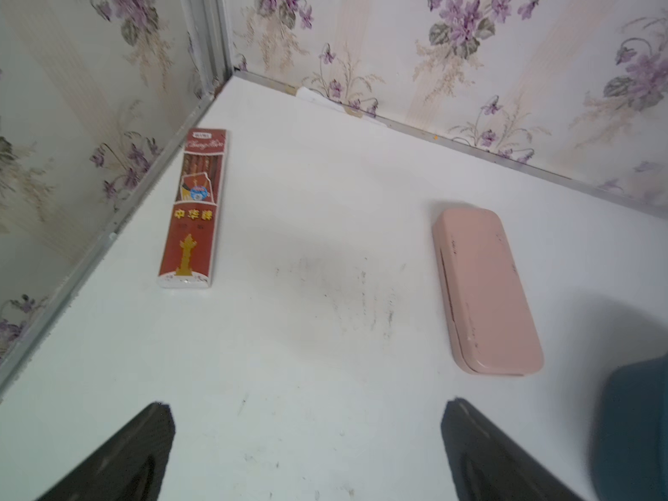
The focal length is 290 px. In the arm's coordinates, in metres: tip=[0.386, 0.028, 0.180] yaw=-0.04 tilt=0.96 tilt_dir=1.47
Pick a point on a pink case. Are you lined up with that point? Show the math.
Pink case: at (486, 290)
Spot straight below the gripper: (291, 415)
Gap right in the image ≈ 0.187 m
Gap up in the image ≈ 0.102 m
Image right, in the arm's axes = (cos(yaw), sin(yaw)) = (cos(-0.04), sin(-0.04)) = (0.999, -0.040)
Image up, in the arm's axes = (-sin(yaw), cos(yaw)) = (0.040, 0.999)
Move = gap right × image right + gap up × image up = 0.187 × (0.999, -0.040) + 0.102 × (0.040, 0.999) = (0.191, 0.094) m
Goal = tip + move = (0.386, 0.028) + (0.191, 0.094) = (0.577, 0.122) m
Distance to move = √(0.191² + 0.094²) = 0.213 m
Lined up (within 0.02 m)? 0.213 ≥ 0.02, so no
